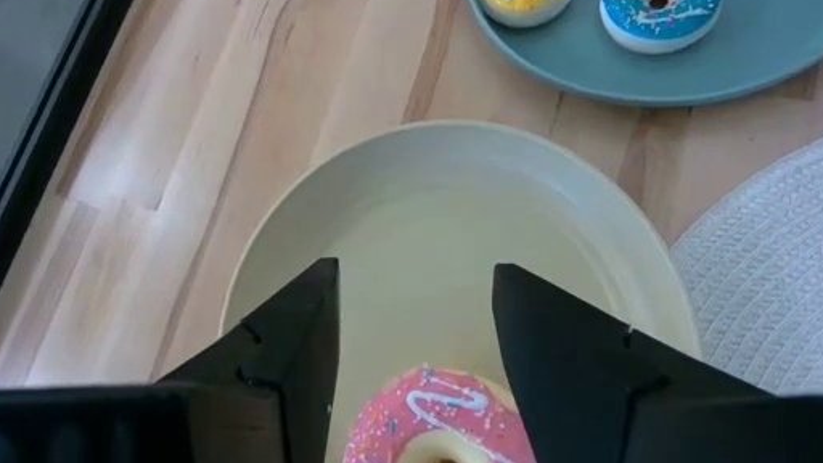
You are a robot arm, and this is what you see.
The gripper tips — how far from the pink frosted donut at (439, 425)?
[a] 2.2 cm [b] 10.5 cm [c] 4.8 cm
[b]
The gripper tips — how far from the cream plate at (388, 204)?
[a] 20.1 cm [b] 14.3 cm
[b]
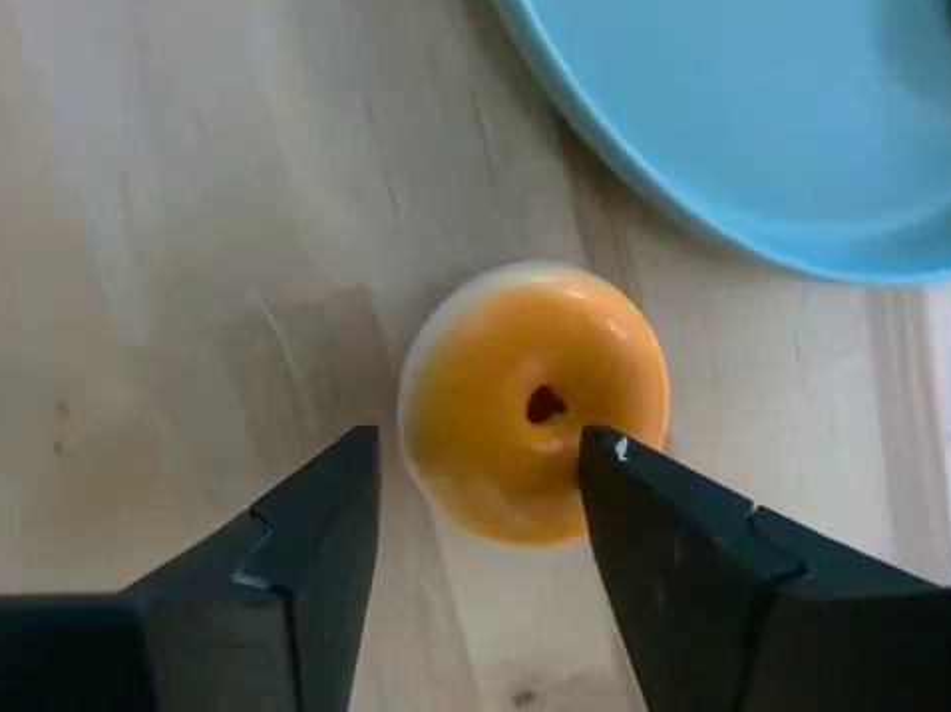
The gripper tips — how far from the teal plate at (755, 134)?
[a] 8.6 cm [b] 4.3 cm
[a]
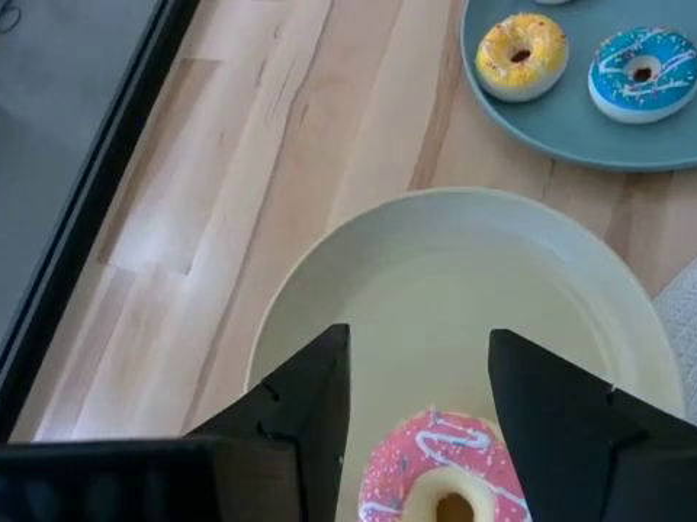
The gripper tips — how far from the cream plate at (394, 276)?
[a] 14.2 cm [b] 6.5 cm [c] 31.0 cm
[a]
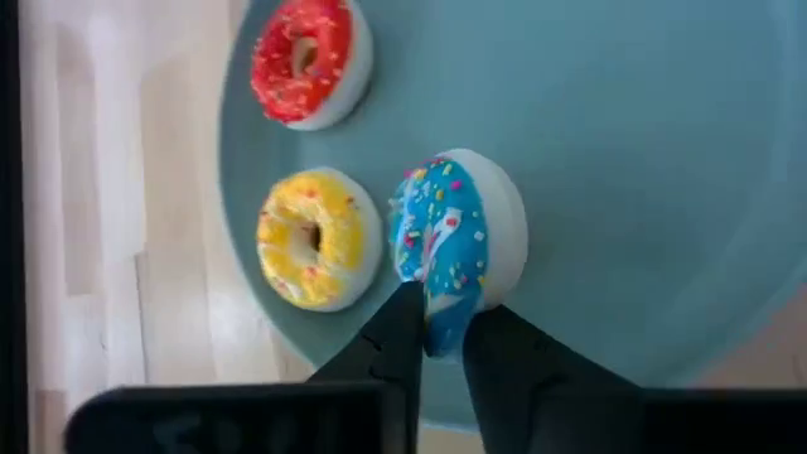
The gripper tips — how far from the tiny blue-frosted donut at (450, 246)?
[a] 2.9 cm [b] 1.7 cm [c] 8.6 cm [d] 5.0 cm
[a]
